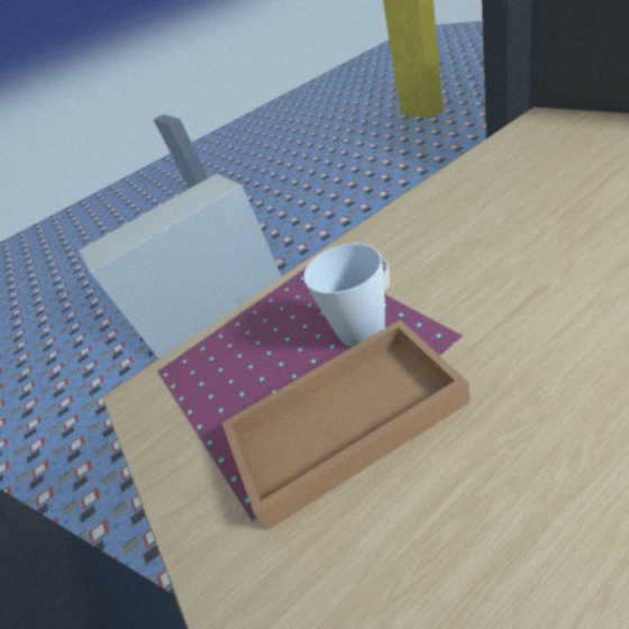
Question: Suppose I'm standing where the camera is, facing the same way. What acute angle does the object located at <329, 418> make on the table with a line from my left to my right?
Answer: approx. 26°

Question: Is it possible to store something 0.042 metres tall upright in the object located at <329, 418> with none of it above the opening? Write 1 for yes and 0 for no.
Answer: 0

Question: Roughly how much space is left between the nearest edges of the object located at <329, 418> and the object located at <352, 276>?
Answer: approx. 0.014 metres

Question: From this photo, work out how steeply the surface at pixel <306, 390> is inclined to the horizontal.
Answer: approx. 88°

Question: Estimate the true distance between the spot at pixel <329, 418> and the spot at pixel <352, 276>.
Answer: approx. 0.188 metres

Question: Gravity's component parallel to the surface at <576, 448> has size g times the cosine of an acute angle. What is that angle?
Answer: approx. 90°

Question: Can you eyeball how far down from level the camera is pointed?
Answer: approx. 39°

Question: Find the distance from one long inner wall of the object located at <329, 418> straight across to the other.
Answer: approx. 0.102 metres

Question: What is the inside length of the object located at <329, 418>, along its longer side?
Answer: approx. 0.220 metres

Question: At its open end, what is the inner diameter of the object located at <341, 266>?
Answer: approx. 0.090 metres

